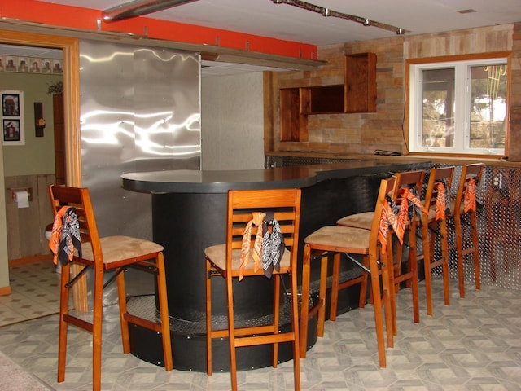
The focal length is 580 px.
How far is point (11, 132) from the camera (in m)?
6.15
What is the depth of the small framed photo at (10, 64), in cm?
559.8
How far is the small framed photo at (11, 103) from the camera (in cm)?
607.4
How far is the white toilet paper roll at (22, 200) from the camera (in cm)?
602.3
